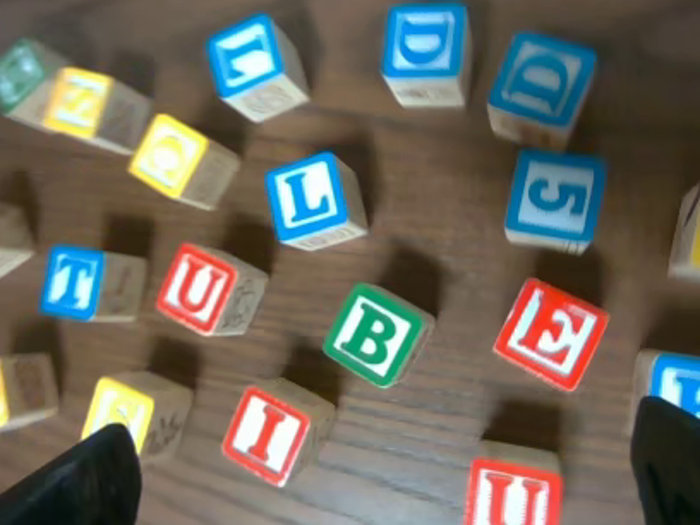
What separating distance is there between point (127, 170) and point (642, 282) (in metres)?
0.24

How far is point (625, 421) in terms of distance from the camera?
0.20m

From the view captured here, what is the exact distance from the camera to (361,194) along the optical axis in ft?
0.81

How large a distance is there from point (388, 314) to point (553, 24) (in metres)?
0.14

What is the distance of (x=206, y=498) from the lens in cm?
25.4

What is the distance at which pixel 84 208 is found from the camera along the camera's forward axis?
0.29 m

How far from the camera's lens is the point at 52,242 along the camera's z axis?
0.30m

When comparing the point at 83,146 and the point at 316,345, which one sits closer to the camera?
the point at 316,345

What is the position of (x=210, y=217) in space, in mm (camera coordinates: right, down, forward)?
(-66, -22, 269)

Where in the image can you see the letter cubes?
(549,333)

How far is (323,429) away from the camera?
0.756ft

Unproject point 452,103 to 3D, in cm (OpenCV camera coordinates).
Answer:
(4.3, -6.7, 23.4)

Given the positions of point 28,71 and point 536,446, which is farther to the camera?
point 28,71

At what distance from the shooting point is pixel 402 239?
239 millimetres

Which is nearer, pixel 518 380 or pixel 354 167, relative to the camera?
pixel 518 380

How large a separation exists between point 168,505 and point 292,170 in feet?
0.54

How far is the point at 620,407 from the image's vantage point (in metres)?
0.21

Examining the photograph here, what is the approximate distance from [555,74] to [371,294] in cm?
10.4
